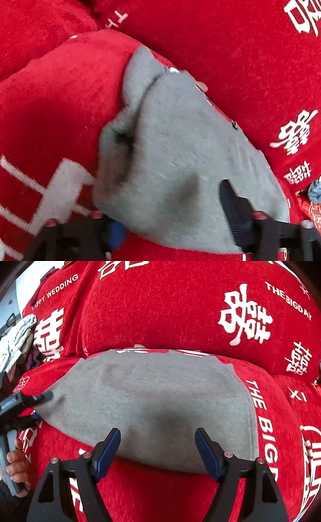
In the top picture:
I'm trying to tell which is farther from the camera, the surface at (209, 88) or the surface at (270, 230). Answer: surface at (209, 88)
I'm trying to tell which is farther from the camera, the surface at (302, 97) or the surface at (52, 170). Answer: surface at (302, 97)
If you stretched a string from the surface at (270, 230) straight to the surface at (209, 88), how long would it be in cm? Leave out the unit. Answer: 33.5
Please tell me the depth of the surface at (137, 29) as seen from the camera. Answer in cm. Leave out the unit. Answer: 27.9
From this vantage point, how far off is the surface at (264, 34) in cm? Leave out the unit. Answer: 25.0
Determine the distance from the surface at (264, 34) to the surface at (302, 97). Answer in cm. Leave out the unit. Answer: 22.2
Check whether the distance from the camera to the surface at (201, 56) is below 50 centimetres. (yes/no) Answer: yes
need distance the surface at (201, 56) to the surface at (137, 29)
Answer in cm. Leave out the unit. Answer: 13.4
